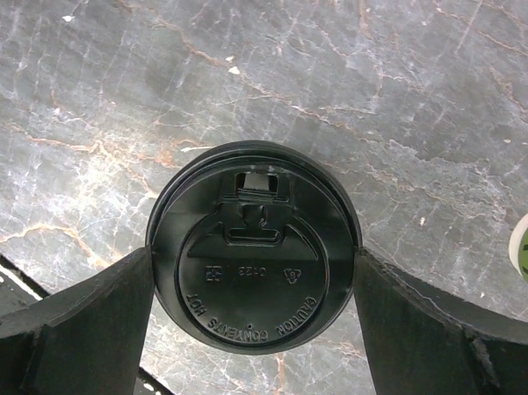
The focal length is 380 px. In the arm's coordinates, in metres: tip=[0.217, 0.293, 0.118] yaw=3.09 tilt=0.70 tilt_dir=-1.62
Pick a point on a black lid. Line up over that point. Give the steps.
Black lid: pixel (252, 237)
Where the gripper would land: (253, 254)
Gap right in the picture ≈ 0.000 m
Gap up in the picture ≈ 0.008 m
Picture right, in the arm's axes = (cos(yaw), sin(yaw)) = (cos(3.09), sin(3.09)) = (-0.999, 0.052)
Picture up, in the arm's axes = (-sin(yaw), cos(yaw)) = (-0.052, -0.999)
Move = gap right · picture right + gap up · picture up = 0.000 · (-0.999, 0.052) + 0.008 · (-0.052, -0.999) = (0.000, -0.008) m
Target = tip + move = (0.217, 0.293) + (0.000, -0.008) = (0.217, 0.285) m
Distance to move = √(0.000² + (-0.008)²) = 0.008 m
Lined up before moving (within 0.02 m)? 0.008 < 0.02, so yes
